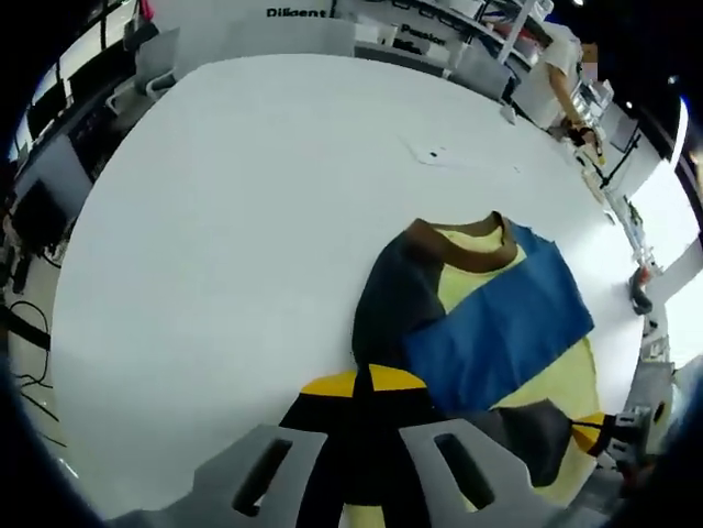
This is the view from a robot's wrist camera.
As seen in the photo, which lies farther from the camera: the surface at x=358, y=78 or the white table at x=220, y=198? It's the surface at x=358, y=78.
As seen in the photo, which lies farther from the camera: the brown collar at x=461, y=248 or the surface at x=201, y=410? It's the brown collar at x=461, y=248.
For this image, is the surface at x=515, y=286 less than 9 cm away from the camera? No.
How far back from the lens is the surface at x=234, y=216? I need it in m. 0.170 m or so.
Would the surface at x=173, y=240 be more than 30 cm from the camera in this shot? No.
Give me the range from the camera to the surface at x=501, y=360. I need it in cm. I'd estimate 14.7 cm.
